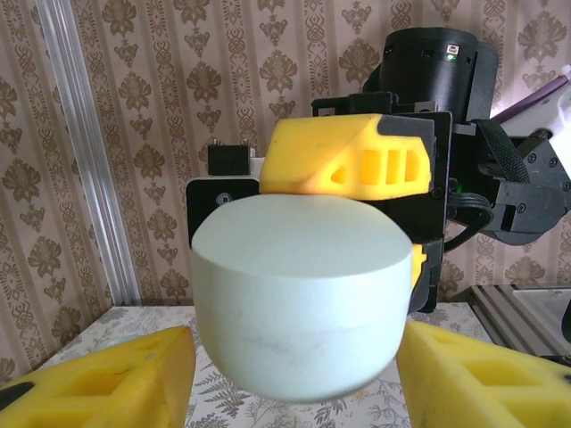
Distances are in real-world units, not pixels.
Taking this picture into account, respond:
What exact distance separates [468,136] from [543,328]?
0.45 metres

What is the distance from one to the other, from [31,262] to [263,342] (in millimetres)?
675

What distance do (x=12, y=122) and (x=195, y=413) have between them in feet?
1.75

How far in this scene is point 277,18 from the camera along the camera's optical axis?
1.952 ft

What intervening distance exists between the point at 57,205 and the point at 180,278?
277 millimetres

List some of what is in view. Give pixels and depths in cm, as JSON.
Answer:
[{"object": "case", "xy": [299, 312], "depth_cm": 5.6}]

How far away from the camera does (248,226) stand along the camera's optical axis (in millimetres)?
68

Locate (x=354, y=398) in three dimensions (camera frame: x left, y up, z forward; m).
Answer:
(-0.083, -0.230, 0.431)

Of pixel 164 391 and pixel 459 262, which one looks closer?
pixel 164 391

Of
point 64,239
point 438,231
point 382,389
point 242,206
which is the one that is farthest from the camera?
point 64,239

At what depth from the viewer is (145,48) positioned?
640 mm

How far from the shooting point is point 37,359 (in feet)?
1.89

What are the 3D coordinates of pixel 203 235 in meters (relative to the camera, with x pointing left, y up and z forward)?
(0.016, -0.004, 0.067)

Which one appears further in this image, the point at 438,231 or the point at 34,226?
the point at 34,226

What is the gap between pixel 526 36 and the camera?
55.3cm

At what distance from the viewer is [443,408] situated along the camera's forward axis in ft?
0.23

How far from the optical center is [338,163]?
0.09m

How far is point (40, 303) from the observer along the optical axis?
0.59 m
